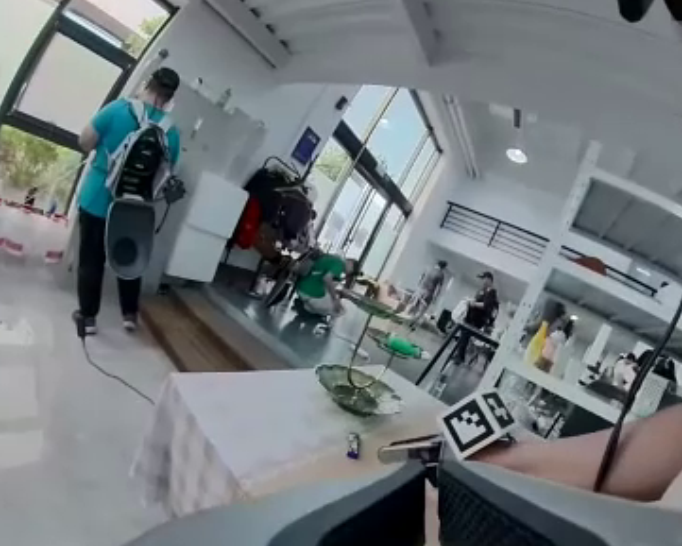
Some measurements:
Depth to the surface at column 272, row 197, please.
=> 3.323 m.
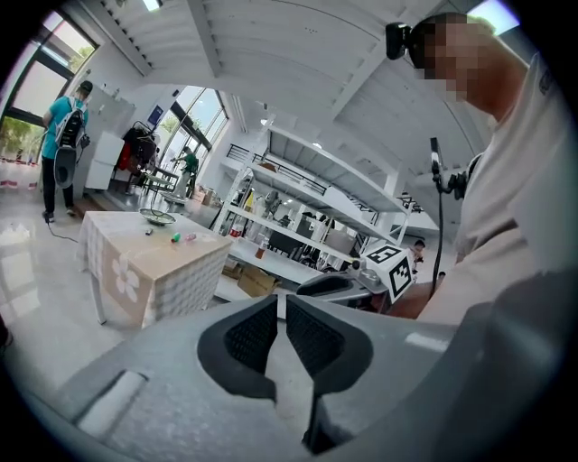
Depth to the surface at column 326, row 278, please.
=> 0.235 m.
